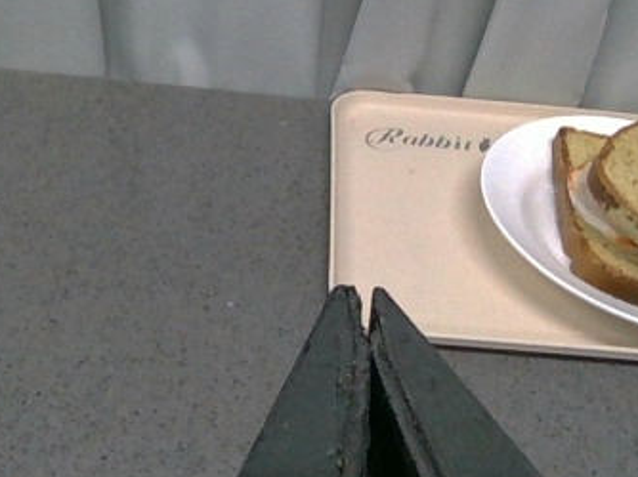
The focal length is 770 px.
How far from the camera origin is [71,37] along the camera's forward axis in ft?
2.026

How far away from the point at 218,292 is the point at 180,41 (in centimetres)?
26.0

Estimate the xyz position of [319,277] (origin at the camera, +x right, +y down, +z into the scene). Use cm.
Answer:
(0.0, 2.4, 48.0)

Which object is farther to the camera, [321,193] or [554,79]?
[554,79]

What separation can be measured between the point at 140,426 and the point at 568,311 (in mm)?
263

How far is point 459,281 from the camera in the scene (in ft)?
1.600

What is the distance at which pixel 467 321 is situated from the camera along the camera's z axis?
463 mm

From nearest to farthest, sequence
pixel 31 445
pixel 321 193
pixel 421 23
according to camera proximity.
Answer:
pixel 31 445 < pixel 321 193 < pixel 421 23

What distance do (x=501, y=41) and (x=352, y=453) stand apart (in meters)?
0.575

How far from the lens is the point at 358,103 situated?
633 mm

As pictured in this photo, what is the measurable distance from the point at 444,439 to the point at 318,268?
0.414 m

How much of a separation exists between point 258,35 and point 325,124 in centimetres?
9.1

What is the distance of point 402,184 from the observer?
56.1 cm

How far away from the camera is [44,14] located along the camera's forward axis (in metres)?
0.604

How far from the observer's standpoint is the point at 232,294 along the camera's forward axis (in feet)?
1.510

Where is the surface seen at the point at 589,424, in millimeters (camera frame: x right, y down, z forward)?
(142, 98, 419)

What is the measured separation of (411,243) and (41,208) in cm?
24.8

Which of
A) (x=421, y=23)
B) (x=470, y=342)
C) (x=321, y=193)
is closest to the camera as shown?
(x=470, y=342)

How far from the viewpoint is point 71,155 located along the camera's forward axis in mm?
551

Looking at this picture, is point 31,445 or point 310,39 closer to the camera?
point 31,445

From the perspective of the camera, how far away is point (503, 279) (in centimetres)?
49.4

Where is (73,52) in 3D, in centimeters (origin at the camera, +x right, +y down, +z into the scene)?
(-20.9, -15.8, 62.7)
